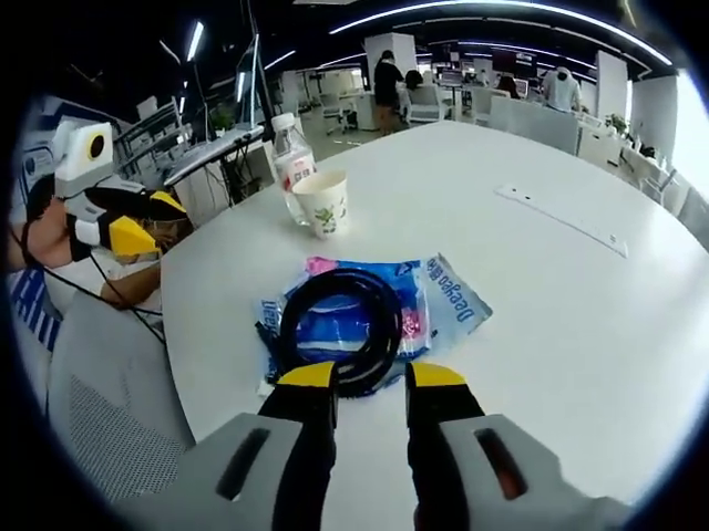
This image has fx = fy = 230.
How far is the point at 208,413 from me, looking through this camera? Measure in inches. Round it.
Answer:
The camera is 6 inches from the point at 208,413.
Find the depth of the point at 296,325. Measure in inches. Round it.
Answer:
Roughly 8 inches from the viewpoint.
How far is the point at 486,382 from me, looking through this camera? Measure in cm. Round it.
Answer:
Roughly 16 centimeters.
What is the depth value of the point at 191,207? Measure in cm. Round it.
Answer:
Looks like 132 centimeters.
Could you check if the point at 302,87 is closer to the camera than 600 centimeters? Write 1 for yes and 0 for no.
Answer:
1
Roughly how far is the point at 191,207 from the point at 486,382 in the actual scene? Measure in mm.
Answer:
Around 1864 millimeters, point to point.
